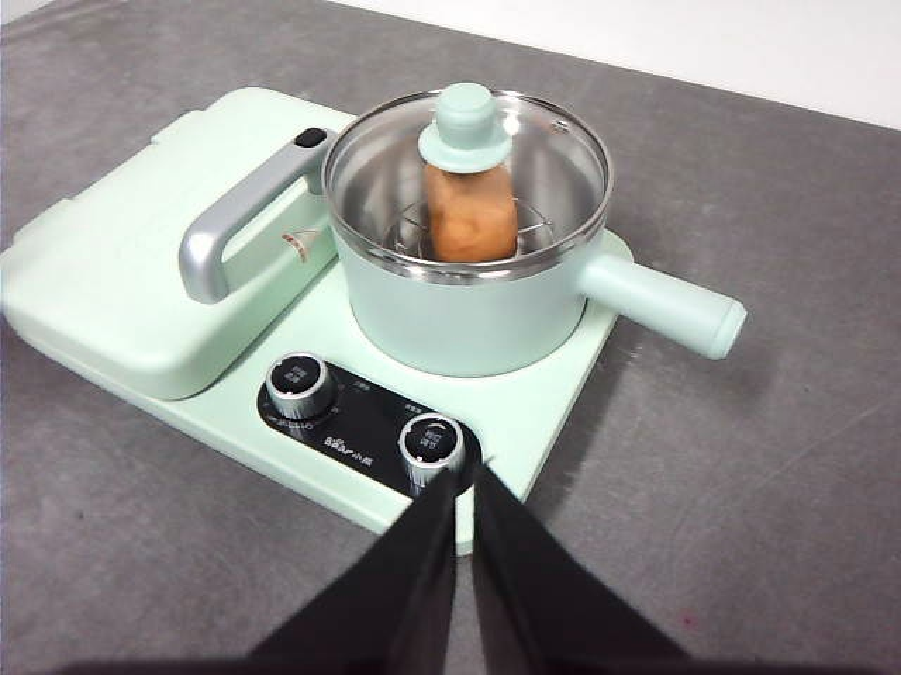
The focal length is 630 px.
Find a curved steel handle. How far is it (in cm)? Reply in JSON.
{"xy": [207, 235], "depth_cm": 34.6}
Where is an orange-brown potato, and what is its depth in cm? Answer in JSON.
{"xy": [470, 204], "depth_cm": 33.9}
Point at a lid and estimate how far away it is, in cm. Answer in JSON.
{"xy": [95, 296], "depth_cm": 36.9}
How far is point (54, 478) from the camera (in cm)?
39.0
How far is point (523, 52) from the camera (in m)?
0.72
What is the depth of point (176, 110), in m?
0.66
